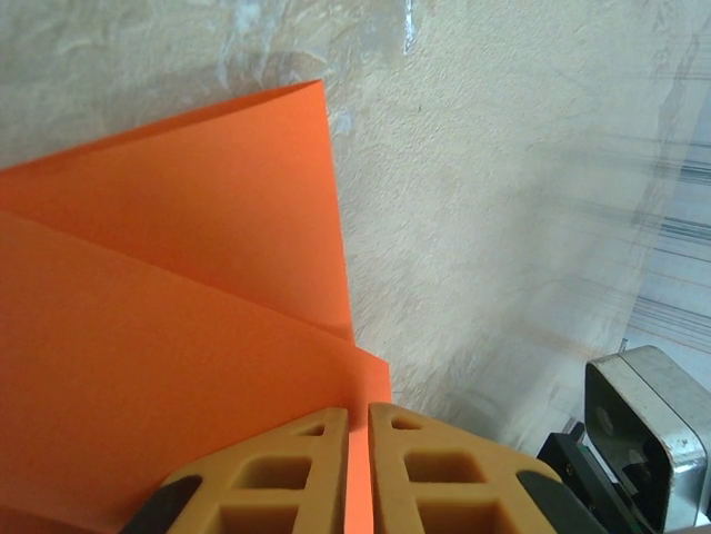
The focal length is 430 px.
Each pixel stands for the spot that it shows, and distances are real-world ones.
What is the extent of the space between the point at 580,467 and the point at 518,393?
6.8 cm

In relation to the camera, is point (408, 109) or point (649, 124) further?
point (649, 124)

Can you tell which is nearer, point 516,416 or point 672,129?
point 516,416

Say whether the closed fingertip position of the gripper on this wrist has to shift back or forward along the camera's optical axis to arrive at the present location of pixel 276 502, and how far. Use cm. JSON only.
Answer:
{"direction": "back", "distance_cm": 3.6}

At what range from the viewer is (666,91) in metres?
0.29

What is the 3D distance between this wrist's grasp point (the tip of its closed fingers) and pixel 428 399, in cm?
6.1

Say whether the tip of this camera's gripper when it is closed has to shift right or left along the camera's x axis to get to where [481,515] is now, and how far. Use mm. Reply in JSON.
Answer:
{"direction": "right", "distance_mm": 17}

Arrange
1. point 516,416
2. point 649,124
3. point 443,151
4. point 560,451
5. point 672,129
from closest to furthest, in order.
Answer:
1. point 443,151
2. point 560,451
3. point 516,416
4. point 649,124
5. point 672,129

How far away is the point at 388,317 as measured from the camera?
0.11 meters

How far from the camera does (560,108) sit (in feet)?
0.52

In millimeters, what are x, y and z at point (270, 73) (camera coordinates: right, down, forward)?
(-12, -29, 65)

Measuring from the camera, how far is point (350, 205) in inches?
3.45

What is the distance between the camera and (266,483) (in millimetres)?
72

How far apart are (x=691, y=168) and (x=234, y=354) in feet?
2.07

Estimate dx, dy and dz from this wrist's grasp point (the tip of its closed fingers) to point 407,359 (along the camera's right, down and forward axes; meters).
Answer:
(0.016, -0.006, 0.033)

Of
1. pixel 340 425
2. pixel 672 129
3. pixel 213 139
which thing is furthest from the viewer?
pixel 672 129

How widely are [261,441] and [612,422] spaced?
0.12m

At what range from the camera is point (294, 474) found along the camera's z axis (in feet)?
0.23

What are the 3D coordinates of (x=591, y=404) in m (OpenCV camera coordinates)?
(0.085, 0.050, 0.152)

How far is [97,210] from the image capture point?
50 mm

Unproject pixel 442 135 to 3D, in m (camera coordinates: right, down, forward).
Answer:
(0.022, -0.031, 0.105)

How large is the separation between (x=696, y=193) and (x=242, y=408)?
2.083 ft

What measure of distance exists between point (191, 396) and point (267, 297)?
0.02 metres

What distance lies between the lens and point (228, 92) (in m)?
0.06

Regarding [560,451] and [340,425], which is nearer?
[340,425]

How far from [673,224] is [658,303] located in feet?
0.36

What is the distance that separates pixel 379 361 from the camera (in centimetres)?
9.3
